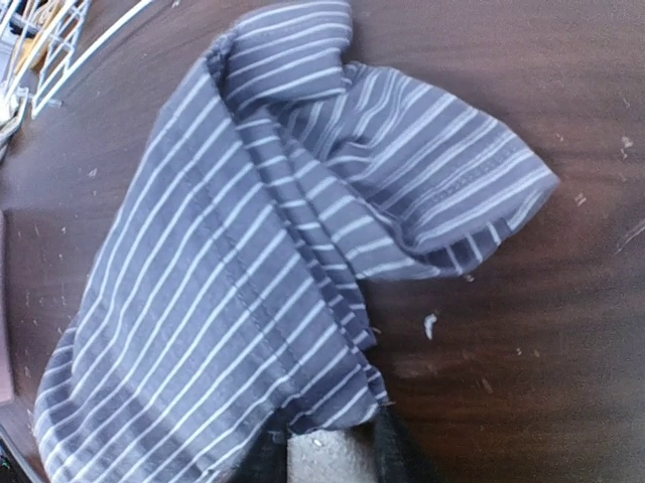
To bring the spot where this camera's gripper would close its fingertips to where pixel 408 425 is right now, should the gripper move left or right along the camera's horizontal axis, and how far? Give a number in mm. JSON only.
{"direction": "right", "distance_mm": 23}

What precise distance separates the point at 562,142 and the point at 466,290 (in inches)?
1.99

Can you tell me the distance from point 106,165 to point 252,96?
12.1cm

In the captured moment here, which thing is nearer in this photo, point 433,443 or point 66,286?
point 433,443

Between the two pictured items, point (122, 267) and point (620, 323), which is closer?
point (620, 323)

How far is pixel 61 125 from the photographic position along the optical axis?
7.87 inches

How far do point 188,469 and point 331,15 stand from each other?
162 mm

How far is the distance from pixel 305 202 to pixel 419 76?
2.13 inches

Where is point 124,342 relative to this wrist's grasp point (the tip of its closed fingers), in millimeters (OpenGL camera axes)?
(-70, 20, -7)

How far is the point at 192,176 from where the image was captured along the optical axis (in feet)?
0.28

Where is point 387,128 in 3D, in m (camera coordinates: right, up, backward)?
(0.016, 0.029, -0.084)

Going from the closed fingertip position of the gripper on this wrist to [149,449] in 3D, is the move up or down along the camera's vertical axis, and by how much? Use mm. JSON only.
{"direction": "down", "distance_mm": 19}

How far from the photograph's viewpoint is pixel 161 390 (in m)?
0.10

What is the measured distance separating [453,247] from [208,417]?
88 millimetres

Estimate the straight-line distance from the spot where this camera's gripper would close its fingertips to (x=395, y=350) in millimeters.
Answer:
29

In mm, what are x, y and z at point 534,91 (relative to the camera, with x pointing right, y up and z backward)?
(60, 43, -81)

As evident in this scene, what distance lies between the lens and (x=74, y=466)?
8.3 cm

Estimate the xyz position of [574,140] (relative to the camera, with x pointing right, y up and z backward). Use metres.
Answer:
(0.069, 0.028, -0.076)

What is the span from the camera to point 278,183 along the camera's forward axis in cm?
8.6

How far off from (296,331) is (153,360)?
0.171 feet

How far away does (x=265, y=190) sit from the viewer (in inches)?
3.38

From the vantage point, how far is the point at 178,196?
86 millimetres

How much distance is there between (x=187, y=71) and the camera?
0.14 metres

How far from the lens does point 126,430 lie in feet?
0.31

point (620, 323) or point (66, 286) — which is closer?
point (620, 323)
